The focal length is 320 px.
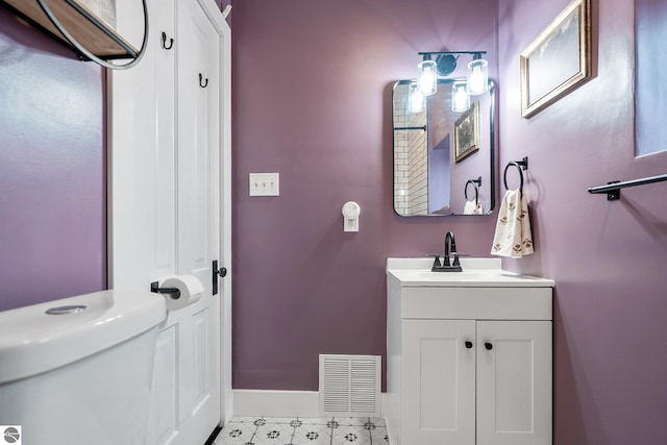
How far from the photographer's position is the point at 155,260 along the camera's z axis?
1.10 metres

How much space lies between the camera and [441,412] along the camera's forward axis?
1264 mm

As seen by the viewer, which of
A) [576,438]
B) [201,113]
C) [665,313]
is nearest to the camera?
[665,313]

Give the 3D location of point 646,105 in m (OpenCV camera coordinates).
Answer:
(0.87, -0.33, 0.88)

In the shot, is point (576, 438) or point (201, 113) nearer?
point (576, 438)

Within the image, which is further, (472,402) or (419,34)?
(419,34)

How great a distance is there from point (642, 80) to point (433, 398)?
49.5 inches

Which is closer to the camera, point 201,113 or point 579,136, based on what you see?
point 579,136

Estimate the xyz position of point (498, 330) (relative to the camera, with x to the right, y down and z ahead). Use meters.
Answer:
(0.66, 0.44, 1.27)

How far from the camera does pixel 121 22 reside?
0.88m

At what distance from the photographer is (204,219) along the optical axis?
4.98 feet

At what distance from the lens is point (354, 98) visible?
68.9 inches

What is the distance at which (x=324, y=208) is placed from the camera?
175 cm

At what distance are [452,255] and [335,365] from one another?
2.89 feet

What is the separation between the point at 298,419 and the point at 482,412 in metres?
0.95

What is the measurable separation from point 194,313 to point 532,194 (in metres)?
1.61

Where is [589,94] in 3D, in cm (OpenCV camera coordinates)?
(87, -44, 108)

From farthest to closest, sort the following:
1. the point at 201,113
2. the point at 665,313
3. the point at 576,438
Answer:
the point at 201,113 > the point at 576,438 > the point at 665,313

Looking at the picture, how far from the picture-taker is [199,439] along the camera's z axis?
1.42 metres

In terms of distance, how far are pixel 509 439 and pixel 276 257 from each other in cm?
131

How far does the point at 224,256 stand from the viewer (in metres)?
1.66

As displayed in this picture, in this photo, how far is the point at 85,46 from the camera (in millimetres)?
765

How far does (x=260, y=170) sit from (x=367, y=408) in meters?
1.42
